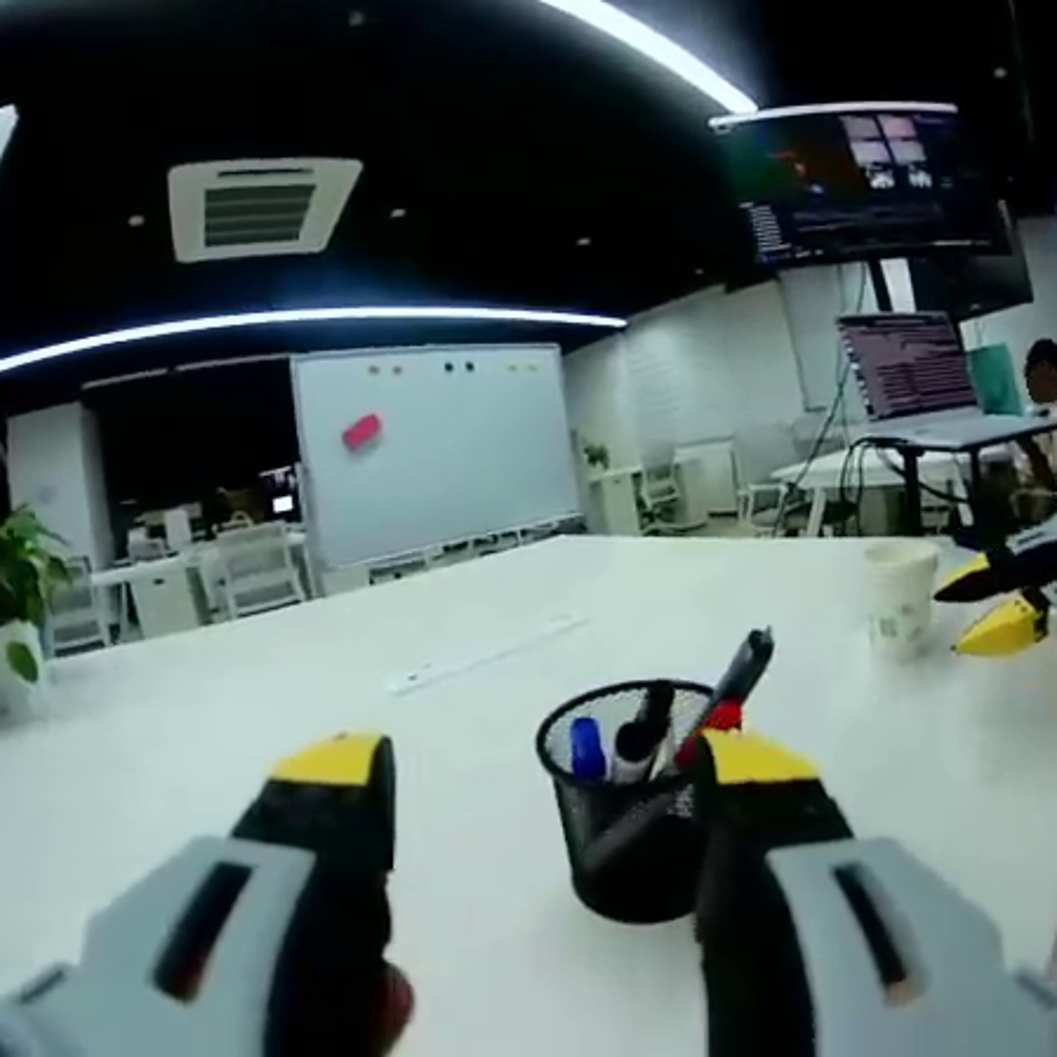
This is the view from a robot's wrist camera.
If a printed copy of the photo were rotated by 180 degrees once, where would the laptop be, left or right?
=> left
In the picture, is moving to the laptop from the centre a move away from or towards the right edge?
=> towards
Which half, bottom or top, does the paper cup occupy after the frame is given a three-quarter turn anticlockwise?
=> bottom
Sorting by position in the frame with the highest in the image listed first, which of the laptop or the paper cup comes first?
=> the laptop
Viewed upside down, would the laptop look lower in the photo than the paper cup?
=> yes
